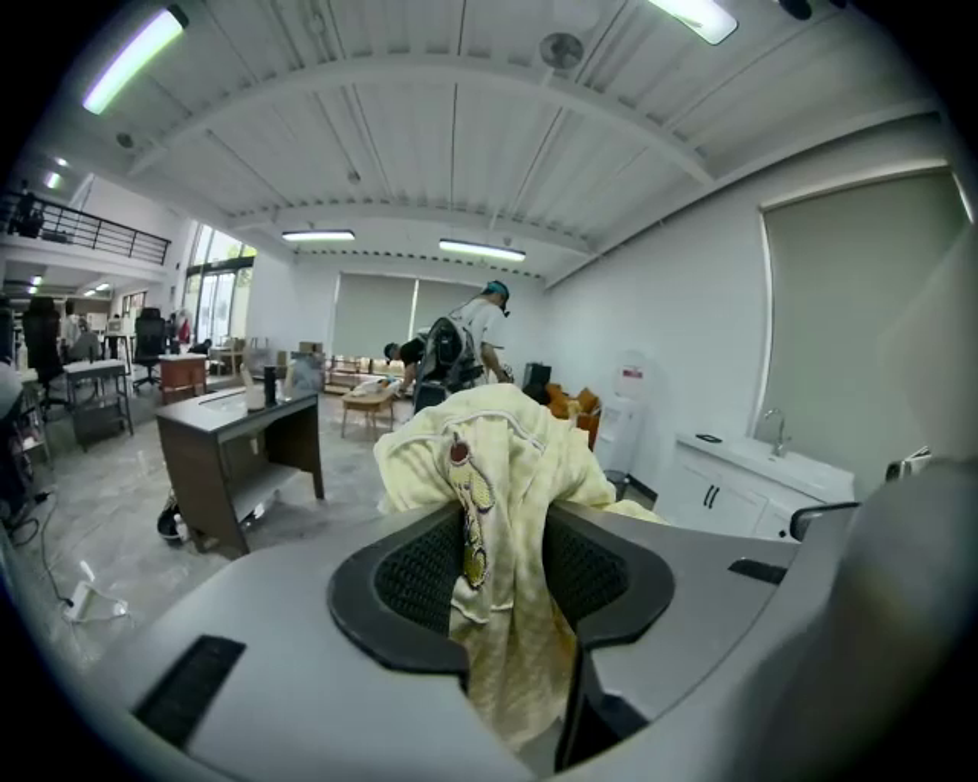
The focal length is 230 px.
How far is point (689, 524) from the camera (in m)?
0.97
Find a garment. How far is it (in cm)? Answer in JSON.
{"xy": [480, 316], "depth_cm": 135.8}
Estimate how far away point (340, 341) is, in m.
3.60
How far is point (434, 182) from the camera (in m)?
1.91
